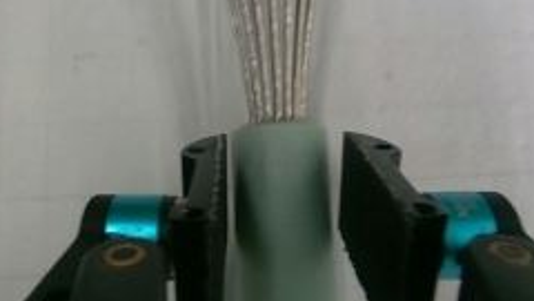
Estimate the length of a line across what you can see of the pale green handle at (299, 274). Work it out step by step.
True size ≈ 1.7 cm
Edge pixels: (239, 278), (332, 272)
Apparent size = √((332 - 239)² + (278 - 272)²) = 93 px
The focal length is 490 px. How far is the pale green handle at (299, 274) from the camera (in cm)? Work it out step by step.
Distance from the camera = focal length · true size / apparent size = 490 · 1.7 / 93 = 9.0 cm
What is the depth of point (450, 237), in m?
0.070
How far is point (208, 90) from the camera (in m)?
0.135
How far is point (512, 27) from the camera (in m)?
0.136
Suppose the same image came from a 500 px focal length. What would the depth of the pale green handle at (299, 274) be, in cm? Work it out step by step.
Distance from the camera = focal length · true size / apparent size = 500 · 1.7 / 93 = 9.1 cm
